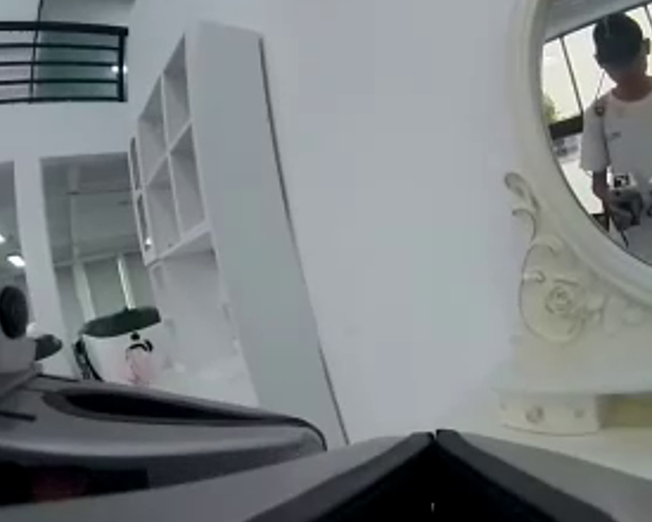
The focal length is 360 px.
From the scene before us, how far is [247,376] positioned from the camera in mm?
1029

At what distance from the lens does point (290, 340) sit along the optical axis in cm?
110.7

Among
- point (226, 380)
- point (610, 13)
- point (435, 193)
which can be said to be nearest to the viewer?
point (610, 13)

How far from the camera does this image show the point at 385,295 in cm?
86.4

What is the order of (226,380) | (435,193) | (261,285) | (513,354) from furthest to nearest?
(226,380) > (261,285) > (435,193) > (513,354)

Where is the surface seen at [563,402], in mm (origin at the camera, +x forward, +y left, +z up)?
(405, -317, -204)

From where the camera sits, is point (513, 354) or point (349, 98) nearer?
point (513, 354)

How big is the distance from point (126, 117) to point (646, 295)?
3.657 m

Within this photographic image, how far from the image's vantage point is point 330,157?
944 millimetres

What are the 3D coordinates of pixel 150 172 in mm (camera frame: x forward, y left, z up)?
(1566, 769, 372)

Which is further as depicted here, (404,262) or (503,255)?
(404,262)

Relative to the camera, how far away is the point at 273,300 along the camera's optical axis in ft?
3.594

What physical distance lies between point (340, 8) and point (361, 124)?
1.059 ft

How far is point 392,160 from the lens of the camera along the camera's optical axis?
765 millimetres

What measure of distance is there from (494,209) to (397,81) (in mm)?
357

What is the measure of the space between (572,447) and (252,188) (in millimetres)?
1023

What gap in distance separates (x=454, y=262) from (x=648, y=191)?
0.383 meters

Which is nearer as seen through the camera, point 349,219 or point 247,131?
point 349,219

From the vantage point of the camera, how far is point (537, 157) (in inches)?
18.90

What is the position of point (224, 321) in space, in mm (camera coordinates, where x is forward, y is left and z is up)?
(1695, 469, -271)

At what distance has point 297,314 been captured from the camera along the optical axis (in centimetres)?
113.5

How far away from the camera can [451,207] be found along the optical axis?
25.85 inches

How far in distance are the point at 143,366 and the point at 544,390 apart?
1.439 metres
